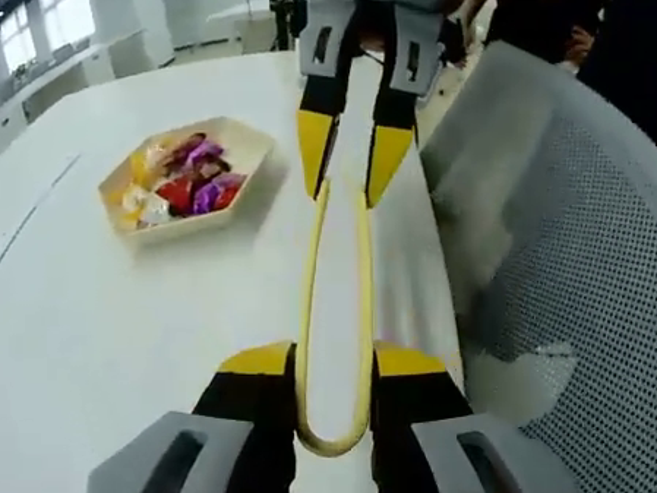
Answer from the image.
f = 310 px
Between the point at x=128, y=9 and the point at x=505, y=176, the one that comes first in depth is the point at x=505, y=176.
Between the point at x=489, y=212 and the point at x=581, y=119, the one that comes first in depth is the point at x=581, y=119.
Between the point at x=527, y=173 and the point at x=395, y=373, the one that comes first in depth is the point at x=395, y=373.
The point at x=543, y=151 sits two hundred five millimetres from the camera.
The direct distance between the point at x=505, y=176 and the point at x=543, y=151 works out to forty-six millimetres.
The distance from the point at x=395, y=373 to the point at x=581, y=119 is two hundred thirty-nine millimetres.
